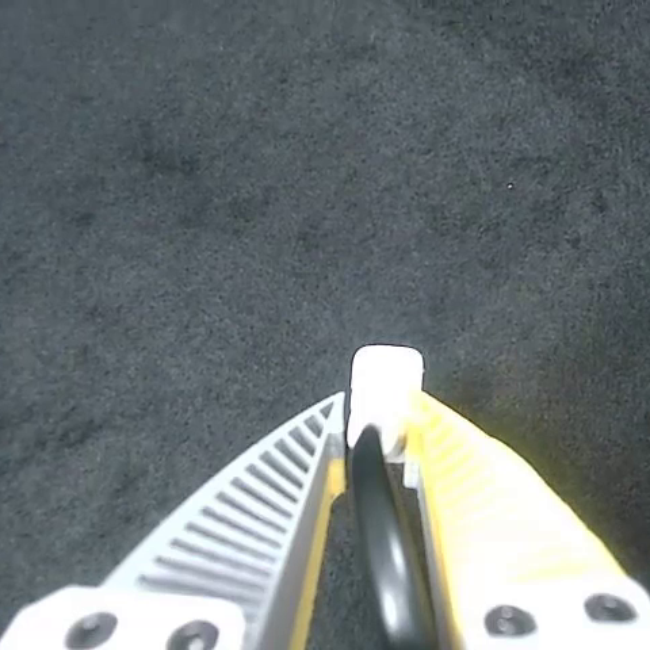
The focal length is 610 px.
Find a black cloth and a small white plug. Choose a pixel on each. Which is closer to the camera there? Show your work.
Black cloth: at (545, 163), depth ≈ 18.7 cm
Small white plug: at (385, 381), depth ≈ 13.0 cm
Comparison: 13.0 < 18.7
Answer: small white plug
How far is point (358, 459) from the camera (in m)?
0.12
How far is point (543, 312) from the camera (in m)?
0.18
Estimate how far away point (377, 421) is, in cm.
12.6
